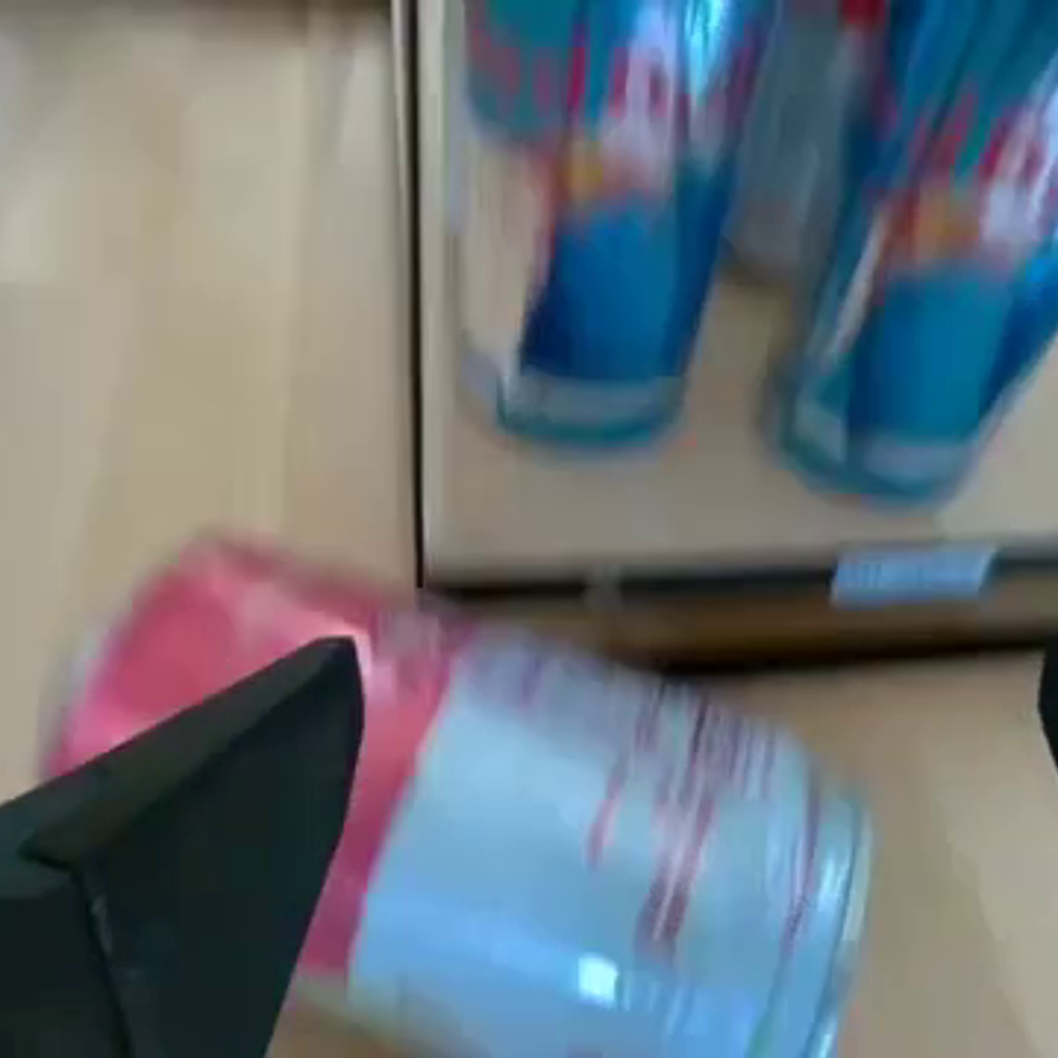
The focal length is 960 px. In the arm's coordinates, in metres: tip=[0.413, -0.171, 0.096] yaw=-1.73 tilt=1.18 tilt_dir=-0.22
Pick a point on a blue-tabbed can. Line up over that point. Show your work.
Blue-tabbed can: pixel (1030, 98)
Going straight down, the gripper lands at: (637, 842)
Offset right in the picture ~ 0.045 m
Offset up in the picture ~ 0.079 m
Picture right, in the arm's axes = (cos(yaw), sin(yaw)) = (cos(-1.73), sin(-1.73)) = (-0.159, -0.987)
Picture up, in the arm's axes = (-sin(yaw), cos(yaw)) = (0.987, -0.159)
Move = offset right * picture right + offset up * picture up = 0.045 * (-0.159, -0.987) + 0.079 * (0.987, -0.159) = (0.071, -0.057) m
Goal = tip + move = (0.413, -0.171) + (0.071, -0.057) = (0.484, -0.228) m
Length of the move = sqrt(0.071**2 + (-0.057)**2) = 0.091 m
Lined up already (within 0.02 m)? 0.091 >= 0.02, so no
